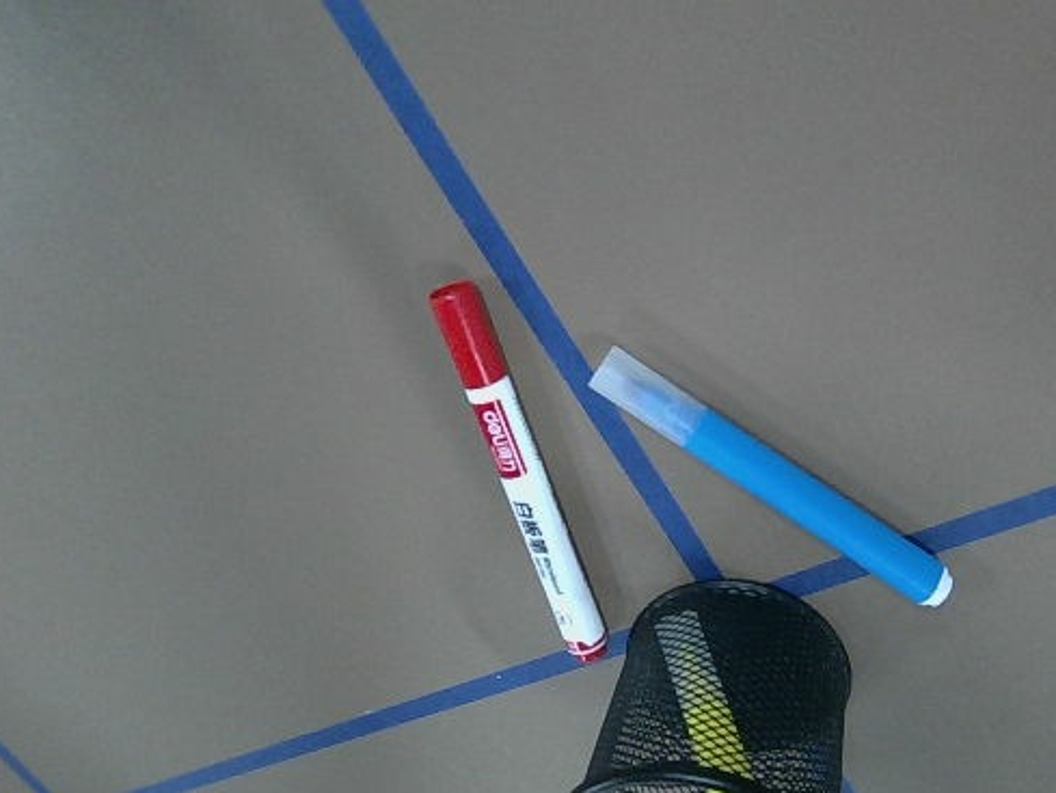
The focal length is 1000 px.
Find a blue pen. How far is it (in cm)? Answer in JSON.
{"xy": [625, 379], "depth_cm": 30.8}
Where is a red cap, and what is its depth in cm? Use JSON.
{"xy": [456, 303], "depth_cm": 30.6}
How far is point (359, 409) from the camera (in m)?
0.349
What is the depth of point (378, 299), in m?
0.324
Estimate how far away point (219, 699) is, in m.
0.452
